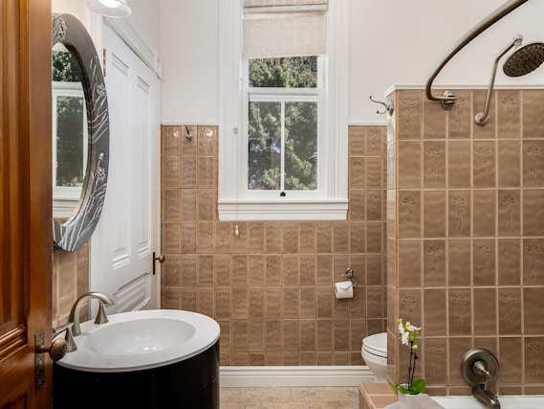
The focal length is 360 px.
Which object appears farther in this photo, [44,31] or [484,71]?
[484,71]

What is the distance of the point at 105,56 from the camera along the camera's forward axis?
1.62 metres

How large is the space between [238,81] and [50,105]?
1725mm

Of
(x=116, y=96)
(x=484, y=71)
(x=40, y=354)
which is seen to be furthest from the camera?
(x=484, y=71)

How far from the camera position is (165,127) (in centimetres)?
246

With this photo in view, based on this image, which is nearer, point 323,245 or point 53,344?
point 53,344

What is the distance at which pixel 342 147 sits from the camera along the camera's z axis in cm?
248

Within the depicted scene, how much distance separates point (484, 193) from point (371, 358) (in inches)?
42.0

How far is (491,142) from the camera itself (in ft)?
5.09

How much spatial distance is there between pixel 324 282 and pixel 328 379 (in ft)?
2.17

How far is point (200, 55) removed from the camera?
2.48 m

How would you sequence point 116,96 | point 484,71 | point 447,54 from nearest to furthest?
point 447,54
point 116,96
point 484,71

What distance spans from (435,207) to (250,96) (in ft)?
5.03

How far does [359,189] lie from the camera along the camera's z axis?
2.48 metres

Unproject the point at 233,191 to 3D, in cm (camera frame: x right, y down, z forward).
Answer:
(-26, -9, 248)

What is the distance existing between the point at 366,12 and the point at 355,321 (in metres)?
2.12

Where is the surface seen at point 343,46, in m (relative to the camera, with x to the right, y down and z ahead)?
(0.49, -1.08, 2.48)

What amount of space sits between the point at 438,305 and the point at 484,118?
2.66ft

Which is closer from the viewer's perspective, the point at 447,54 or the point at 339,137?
the point at 447,54

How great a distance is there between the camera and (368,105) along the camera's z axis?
250 centimetres

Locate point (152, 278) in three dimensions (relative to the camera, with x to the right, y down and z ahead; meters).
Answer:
(-0.76, 0.47, 2.30)

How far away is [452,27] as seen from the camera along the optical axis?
8.28ft

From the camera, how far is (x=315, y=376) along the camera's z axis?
246 cm
